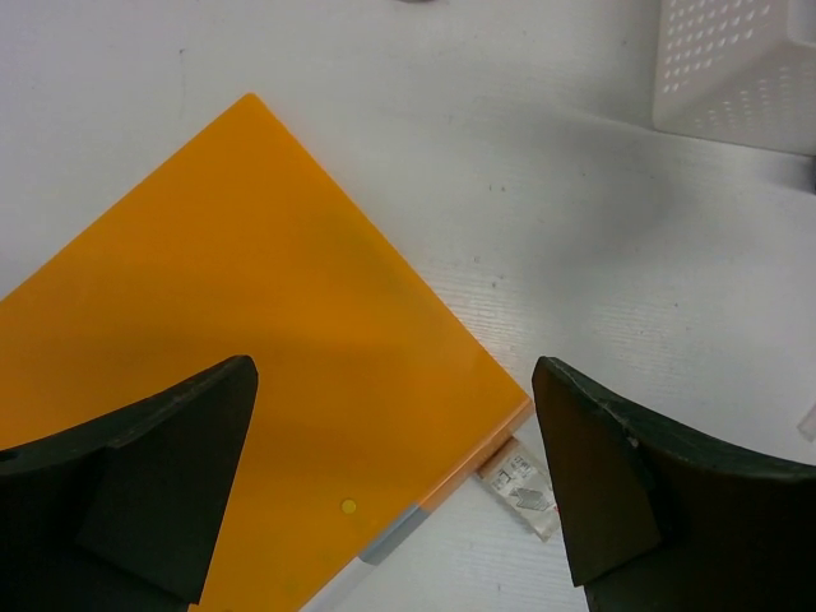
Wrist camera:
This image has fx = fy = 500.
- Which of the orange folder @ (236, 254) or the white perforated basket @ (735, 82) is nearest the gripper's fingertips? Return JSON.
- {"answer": "orange folder"}
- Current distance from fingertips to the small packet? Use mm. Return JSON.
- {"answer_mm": 162}
